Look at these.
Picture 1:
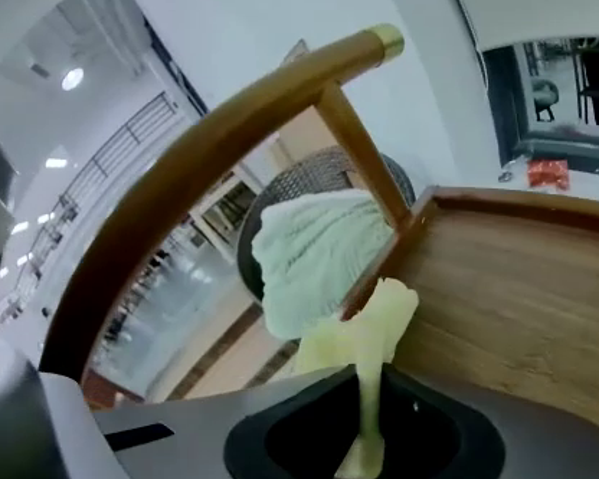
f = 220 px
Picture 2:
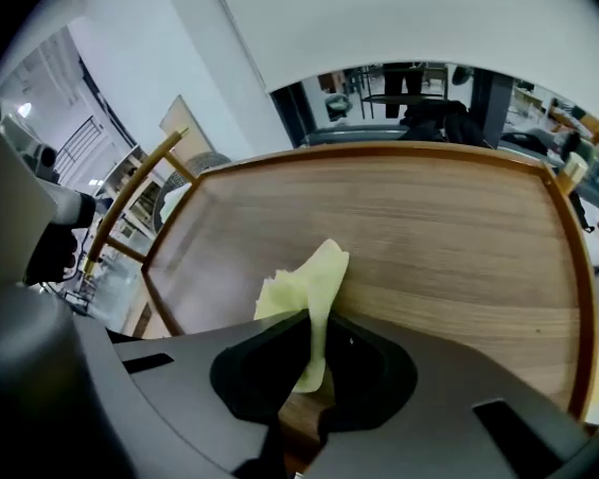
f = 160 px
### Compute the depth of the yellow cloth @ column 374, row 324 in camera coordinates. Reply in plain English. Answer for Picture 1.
The range from the camera to the yellow cloth @ column 374, row 324 is 103 millimetres.

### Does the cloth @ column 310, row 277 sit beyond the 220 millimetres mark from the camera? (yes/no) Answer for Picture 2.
No

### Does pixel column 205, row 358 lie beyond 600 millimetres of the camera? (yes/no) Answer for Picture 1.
Yes

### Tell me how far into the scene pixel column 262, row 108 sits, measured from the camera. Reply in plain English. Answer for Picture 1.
The scene depth at pixel column 262, row 108 is 103 millimetres.

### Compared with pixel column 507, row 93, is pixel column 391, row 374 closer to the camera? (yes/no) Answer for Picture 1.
Yes

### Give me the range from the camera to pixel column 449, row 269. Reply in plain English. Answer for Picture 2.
The camera sees pixel column 449, row 269 at a depth of 83 millimetres.

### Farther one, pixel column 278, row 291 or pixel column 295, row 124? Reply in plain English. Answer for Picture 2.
Between pixel column 278, row 291 and pixel column 295, row 124, the object deeper in the scene is pixel column 295, row 124.

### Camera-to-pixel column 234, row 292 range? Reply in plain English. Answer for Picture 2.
Relative to the camera, pixel column 234, row 292 sits at a depth of 160 millimetres.

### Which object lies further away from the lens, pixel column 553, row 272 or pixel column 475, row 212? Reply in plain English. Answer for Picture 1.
Of pixel column 553, row 272 and pixel column 475, row 212, the one farther from the camera is pixel column 475, row 212.

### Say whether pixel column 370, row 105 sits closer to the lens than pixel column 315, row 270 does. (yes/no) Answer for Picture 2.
No

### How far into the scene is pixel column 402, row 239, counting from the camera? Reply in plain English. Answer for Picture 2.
Pixel column 402, row 239 sits 111 millimetres from the camera.

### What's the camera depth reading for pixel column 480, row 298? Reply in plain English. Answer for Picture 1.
The camera sees pixel column 480, row 298 at a depth of 86 millimetres.

